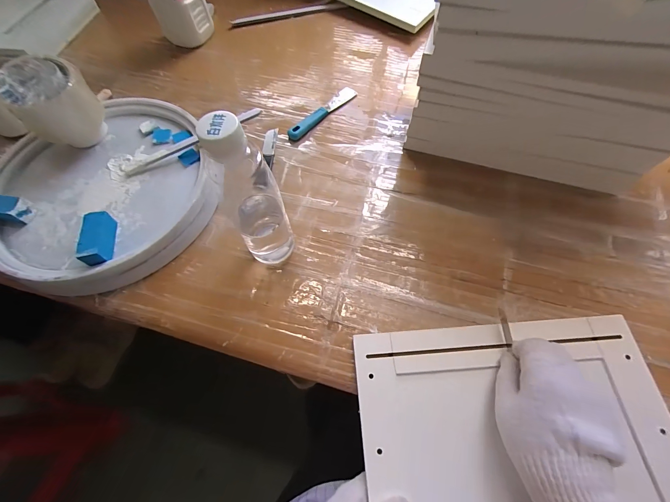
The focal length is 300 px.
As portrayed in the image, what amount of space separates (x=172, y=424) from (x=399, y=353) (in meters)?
1.194

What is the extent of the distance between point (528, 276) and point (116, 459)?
1349mm

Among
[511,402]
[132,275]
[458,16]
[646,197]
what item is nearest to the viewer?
[511,402]

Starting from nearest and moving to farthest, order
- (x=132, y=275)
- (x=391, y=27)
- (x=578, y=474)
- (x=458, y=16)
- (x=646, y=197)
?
(x=578, y=474) → (x=458, y=16) → (x=132, y=275) → (x=646, y=197) → (x=391, y=27)

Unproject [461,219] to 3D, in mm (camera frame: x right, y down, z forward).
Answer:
(167, -42, 398)

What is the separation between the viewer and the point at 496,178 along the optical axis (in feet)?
1.373

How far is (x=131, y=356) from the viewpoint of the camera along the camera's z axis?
3.589 feet

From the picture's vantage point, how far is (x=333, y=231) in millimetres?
392

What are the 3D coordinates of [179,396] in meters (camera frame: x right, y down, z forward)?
(-0.598, 0.562, 1.163)

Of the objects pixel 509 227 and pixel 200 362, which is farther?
pixel 200 362

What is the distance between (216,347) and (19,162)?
0.384m

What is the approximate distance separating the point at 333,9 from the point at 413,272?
1.882 feet

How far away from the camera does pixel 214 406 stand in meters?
1.188

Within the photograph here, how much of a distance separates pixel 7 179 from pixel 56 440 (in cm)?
86.7

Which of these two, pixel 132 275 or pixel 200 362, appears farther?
pixel 200 362

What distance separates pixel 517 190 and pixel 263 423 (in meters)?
1.271

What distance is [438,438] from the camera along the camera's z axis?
280mm

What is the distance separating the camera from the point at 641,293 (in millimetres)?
344

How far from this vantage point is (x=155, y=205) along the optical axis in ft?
1.278

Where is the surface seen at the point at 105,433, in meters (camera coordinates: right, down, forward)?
(-0.759, 0.604, 0.999)

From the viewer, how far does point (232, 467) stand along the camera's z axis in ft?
3.780

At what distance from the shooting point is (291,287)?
14.23 inches

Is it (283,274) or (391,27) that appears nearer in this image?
(283,274)
